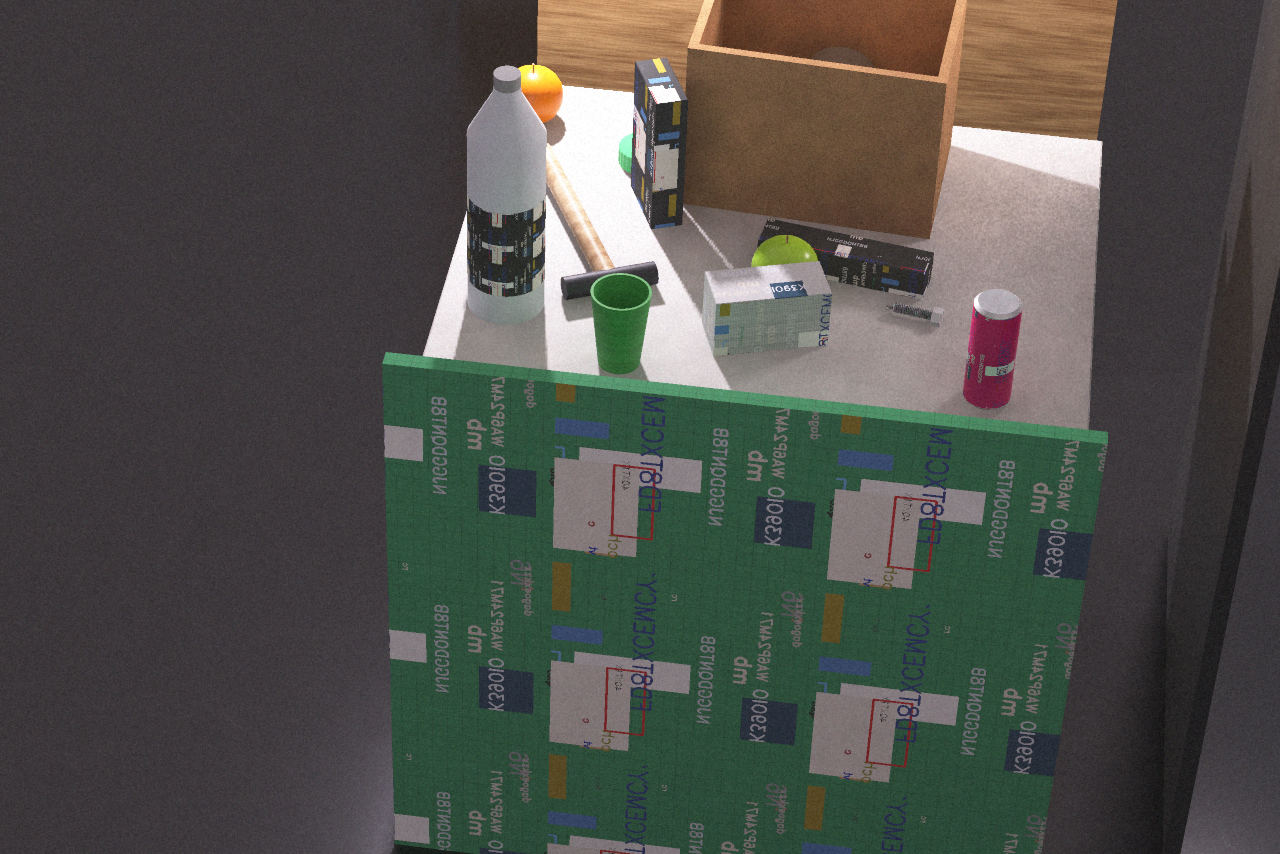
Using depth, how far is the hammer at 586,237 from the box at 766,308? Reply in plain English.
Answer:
About 0.9 ft.
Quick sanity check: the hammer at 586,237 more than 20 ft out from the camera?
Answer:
no
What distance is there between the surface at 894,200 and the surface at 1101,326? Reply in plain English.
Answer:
It's about 3.3 ft.
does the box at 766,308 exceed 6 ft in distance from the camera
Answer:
yes
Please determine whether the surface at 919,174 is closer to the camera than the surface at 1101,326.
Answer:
yes
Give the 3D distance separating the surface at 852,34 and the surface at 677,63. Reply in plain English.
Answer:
My estimate is 1.7 ft.
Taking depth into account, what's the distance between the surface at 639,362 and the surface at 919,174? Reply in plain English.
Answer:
~1.4 ft
